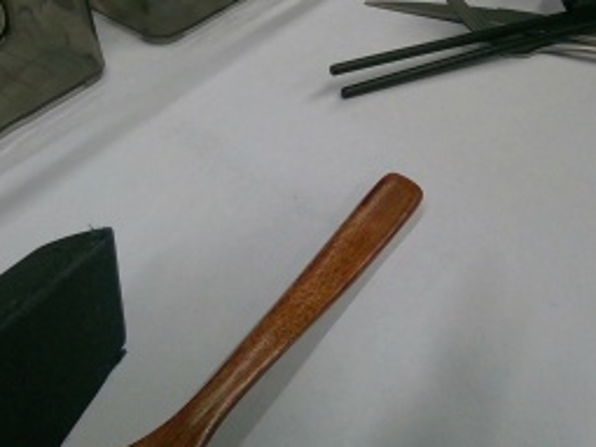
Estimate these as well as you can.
(1) Which way, right or left, should the wooden handle be shifted to be centred horizontally in the image?
a: right
b: left
Solution: b
(2) Is the wooden handle over 3cm across?
a: Yes
b: No
Solution: b
